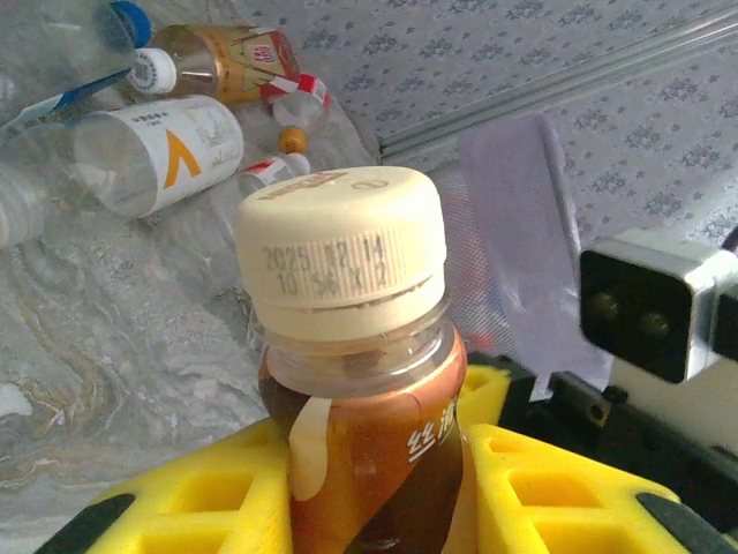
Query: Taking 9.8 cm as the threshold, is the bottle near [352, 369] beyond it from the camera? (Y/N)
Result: N
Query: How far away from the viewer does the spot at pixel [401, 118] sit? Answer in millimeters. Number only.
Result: 838
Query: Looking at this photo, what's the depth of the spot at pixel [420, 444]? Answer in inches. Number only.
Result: 2.6
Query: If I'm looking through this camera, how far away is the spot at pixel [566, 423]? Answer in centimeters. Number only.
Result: 19.5
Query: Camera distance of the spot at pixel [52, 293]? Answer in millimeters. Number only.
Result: 262
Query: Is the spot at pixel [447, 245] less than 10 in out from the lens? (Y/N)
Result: N
